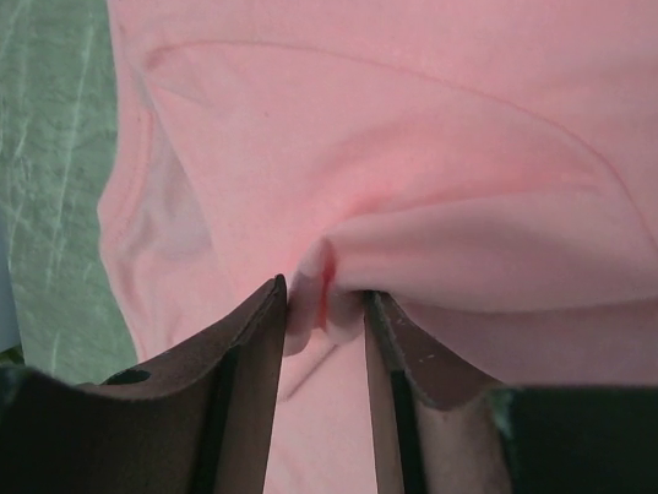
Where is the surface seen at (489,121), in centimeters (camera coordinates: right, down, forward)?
(4.1, -3.2, 11.9)

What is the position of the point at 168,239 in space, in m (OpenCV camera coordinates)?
(-0.074, -0.003, 0.222)

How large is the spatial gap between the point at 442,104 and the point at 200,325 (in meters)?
0.156

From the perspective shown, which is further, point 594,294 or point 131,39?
point 131,39

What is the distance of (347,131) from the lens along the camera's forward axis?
5.75 inches

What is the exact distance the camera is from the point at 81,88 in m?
0.236

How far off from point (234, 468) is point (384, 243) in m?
0.076

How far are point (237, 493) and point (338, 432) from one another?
0.357 feet

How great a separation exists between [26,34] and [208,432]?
266 millimetres

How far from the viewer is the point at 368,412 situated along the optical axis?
18.2 centimetres

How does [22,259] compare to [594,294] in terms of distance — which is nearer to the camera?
[594,294]

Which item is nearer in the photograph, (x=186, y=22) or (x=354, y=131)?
(x=354, y=131)

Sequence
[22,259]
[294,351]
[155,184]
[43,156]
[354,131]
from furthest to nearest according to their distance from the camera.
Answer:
[22,259]
[43,156]
[155,184]
[294,351]
[354,131]

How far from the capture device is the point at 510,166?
0.395 feet

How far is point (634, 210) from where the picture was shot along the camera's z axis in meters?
0.105

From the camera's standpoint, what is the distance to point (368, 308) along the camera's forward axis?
13.7 centimetres

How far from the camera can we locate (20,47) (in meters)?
0.259

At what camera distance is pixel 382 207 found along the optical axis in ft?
0.480

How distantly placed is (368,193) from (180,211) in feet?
0.325

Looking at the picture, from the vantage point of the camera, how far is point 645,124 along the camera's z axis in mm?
100

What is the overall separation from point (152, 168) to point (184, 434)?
0.564ft

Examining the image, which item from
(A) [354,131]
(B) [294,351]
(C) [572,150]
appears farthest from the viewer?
(B) [294,351]

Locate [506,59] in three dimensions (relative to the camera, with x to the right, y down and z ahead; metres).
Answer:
(0.043, -0.046, 0.114)
